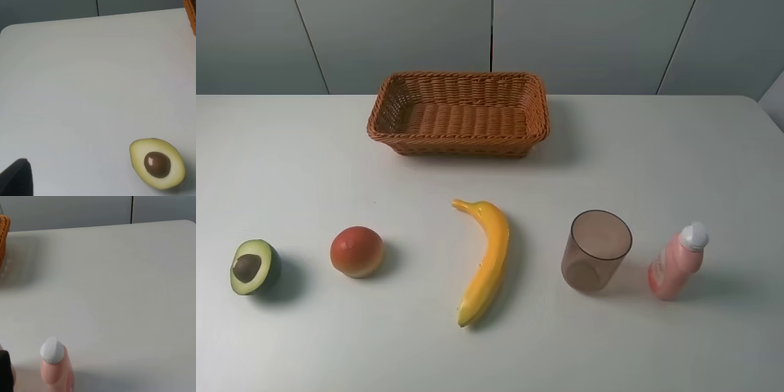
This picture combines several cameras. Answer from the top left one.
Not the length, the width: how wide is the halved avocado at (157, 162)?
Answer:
About 7.2 cm.
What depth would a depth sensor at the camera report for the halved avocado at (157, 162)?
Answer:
About 30.6 cm.
